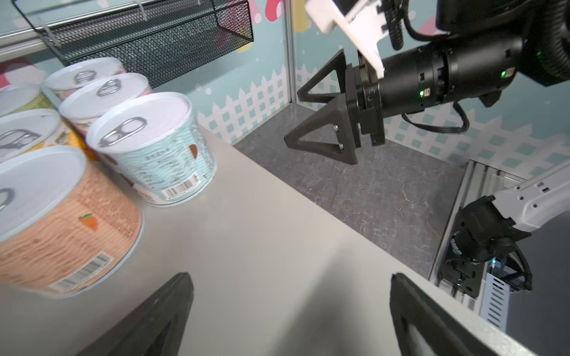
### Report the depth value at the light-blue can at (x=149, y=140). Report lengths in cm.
About 14.0 cm from the camera.

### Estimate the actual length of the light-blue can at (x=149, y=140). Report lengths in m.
About 0.093 m.

